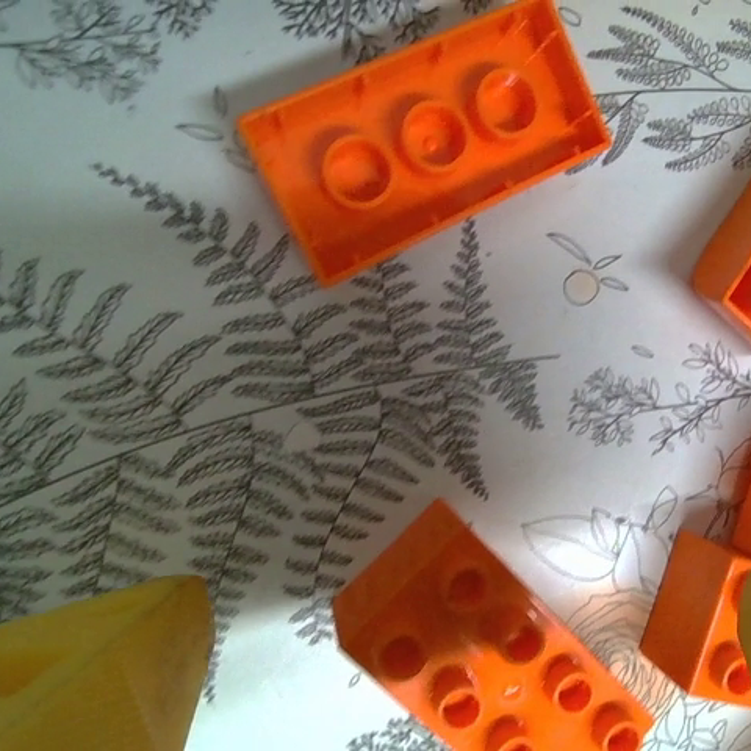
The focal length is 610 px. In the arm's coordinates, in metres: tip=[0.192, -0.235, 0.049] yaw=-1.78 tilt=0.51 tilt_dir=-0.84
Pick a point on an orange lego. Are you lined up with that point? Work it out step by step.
Orange lego: pixel (481, 642)
Where the gripper would land: (442, 559)
Error right in the image ≈ 0.008 m
Error up in the image ≈ -0.017 m
Image right, in the arm's axes = (cos(yaw), sin(yaw)) = (cos(-1.78), sin(-1.78)) = (-0.208, -0.978)
Image up, in the arm's axes = (-sin(yaw), cos(yaw)) = (0.978, -0.208)
Move = error right × image right + error up × image up = 0.008 × (-0.208, -0.978) + (-0.017) × (0.978, -0.208) = (-0.018, -0.004) m
Goal = tip + move = (0.192, -0.235) + (-0.018, -0.004) = (0.174, -0.239) m
Length of the move = √((-0.018)² + (-0.004)²) = 0.018 m
Lined up (within 0.02 m)? 0.018 < 0.02, so yes
